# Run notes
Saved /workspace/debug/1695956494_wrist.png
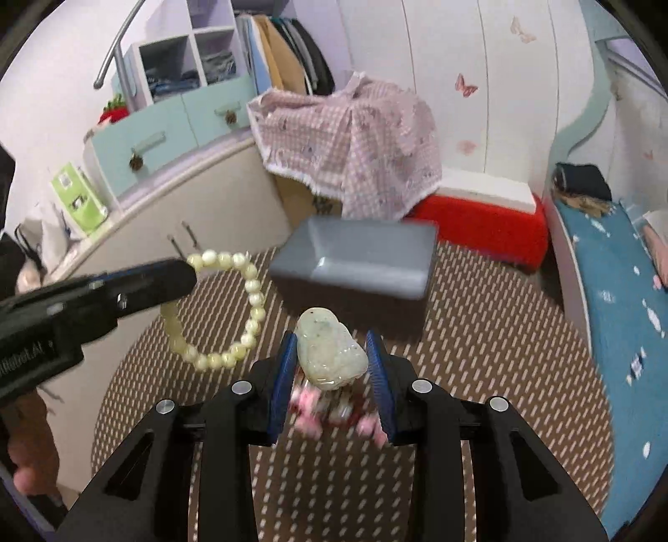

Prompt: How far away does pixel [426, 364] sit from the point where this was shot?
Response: 203 mm.

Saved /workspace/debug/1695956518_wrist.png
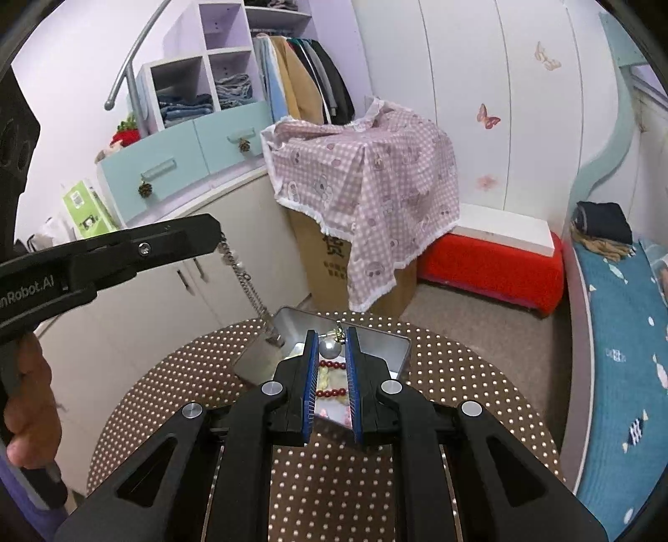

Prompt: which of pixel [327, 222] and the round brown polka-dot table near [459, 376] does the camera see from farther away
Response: Pixel [327, 222].

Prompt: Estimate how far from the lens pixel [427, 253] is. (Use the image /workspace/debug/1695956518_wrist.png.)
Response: 1212 mm.

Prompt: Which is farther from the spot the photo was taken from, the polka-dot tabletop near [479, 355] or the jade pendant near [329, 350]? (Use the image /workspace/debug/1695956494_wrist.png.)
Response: The polka-dot tabletop.

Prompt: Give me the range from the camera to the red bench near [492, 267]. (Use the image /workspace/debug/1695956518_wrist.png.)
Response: 1034 mm.

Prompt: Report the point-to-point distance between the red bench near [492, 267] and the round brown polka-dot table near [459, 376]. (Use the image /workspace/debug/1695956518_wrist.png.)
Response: 1022 mm.

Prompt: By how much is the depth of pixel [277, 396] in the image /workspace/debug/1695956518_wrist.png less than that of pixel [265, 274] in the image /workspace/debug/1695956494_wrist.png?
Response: 261 mm.

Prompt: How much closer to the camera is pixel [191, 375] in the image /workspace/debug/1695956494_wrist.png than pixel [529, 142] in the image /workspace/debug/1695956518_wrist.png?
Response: 609 mm.

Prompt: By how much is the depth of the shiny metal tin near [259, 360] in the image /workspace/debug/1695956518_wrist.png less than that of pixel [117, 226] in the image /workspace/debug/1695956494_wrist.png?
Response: 333 mm.

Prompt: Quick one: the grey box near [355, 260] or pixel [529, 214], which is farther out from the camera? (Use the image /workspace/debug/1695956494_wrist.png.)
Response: Pixel [529, 214].

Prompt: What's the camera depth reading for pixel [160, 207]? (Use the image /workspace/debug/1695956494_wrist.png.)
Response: 677 mm.

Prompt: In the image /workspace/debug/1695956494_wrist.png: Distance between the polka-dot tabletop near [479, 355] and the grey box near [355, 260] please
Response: 175 mm.

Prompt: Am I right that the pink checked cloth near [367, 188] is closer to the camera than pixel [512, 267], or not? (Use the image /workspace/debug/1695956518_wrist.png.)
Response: Yes.

